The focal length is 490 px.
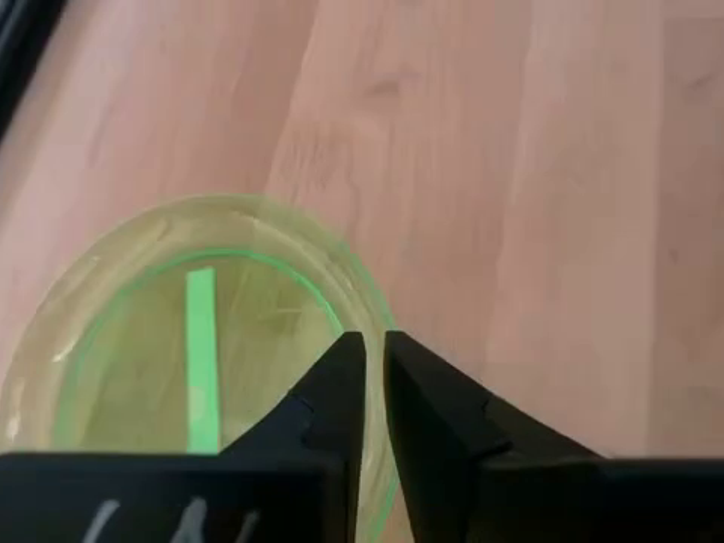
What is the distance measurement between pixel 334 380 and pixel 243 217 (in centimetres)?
12.8

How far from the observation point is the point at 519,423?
6.7cm

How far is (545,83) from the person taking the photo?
186 mm

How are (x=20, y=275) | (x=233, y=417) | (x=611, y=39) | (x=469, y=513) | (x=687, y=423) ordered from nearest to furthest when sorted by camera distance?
(x=469, y=513) < (x=687, y=423) < (x=233, y=417) < (x=611, y=39) < (x=20, y=275)

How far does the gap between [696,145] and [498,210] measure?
0.065 m

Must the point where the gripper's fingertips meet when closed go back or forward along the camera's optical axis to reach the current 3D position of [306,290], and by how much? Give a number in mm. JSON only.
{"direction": "forward", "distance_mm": 67}

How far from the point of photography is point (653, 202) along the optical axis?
0.163 meters

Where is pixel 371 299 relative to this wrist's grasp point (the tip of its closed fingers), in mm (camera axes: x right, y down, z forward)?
(0, -10, 61)

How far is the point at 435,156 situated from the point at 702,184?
0.085 metres

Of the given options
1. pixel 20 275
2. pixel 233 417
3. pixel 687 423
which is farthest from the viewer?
pixel 20 275

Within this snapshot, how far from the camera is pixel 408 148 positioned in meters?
0.188

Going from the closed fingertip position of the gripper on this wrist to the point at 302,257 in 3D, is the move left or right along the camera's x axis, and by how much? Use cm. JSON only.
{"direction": "left", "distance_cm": 2.5}

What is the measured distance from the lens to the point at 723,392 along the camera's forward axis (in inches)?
5.56

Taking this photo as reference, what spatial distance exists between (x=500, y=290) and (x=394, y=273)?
3.6 cm

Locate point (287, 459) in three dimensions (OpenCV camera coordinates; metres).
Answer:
(-0.006, 0.014, 0.036)

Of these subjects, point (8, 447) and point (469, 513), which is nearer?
point (469, 513)

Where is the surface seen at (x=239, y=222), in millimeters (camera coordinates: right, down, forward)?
(-49, -20, 192)

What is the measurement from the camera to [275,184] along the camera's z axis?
7.70 inches

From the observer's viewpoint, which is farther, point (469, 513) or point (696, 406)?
point (696, 406)

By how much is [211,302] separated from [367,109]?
9.9 centimetres

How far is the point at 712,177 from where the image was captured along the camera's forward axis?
162 mm

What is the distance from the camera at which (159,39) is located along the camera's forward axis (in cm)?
23.9

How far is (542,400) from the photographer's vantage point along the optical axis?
15.0 centimetres

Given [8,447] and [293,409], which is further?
[8,447]

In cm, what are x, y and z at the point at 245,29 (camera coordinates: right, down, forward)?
(-5.6, -11.5, 22.9)

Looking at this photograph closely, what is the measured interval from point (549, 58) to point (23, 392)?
24.5 centimetres

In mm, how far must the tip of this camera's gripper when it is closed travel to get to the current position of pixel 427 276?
66
